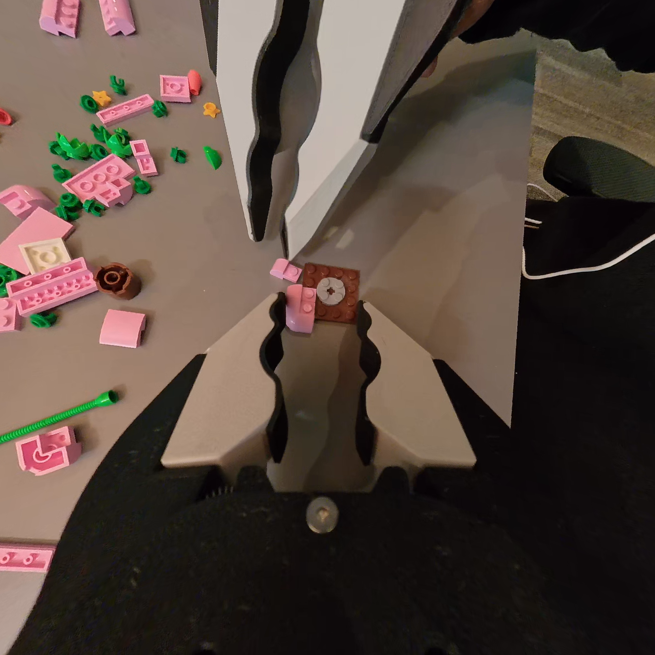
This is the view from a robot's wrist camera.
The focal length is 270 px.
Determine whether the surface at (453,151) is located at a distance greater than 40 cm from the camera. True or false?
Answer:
False
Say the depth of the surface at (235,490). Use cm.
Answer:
About 6 cm
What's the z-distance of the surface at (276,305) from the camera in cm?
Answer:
About 12 cm
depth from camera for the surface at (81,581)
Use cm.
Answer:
About 5 cm
